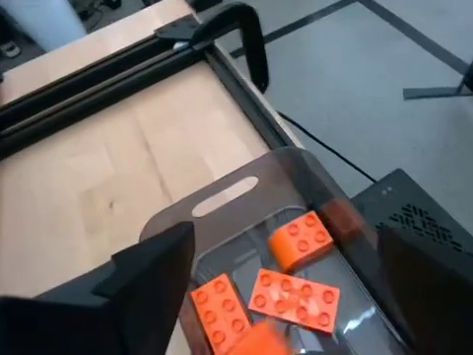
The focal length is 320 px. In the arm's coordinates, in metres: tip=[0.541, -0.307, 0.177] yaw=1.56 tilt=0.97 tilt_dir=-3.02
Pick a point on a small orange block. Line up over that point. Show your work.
Small orange block: at (297, 300)
Going straight down, the gripper lands at: (315, 317)
Error right in the image ≈ -0.013 m
Error up in the image ≈ 0.012 m
Image right, in the arm's axes = (cos(yaw), sin(yaw)) = (cos(1.56), sin(1.56)) = (0.011, 1.000)
Image up, in the arm's axes = (-sin(yaw), cos(yaw)) = (-1.000, 0.011)
Move = error right × image right + error up × image up = -0.013 × (0.011, 1.000) + 0.012 × (-1.000, 0.011) = (-0.012, -0.013) m
Goal = tip + move = (0.541, -0.307) + (-0.012, -0.013) = (0.529, -0.320) m
Distance to move = √((-0.012)² + (-0.013)²) = 0.018 m
Lined up before moving (within 0.02 m)? 0.018 < 0.02, so yes
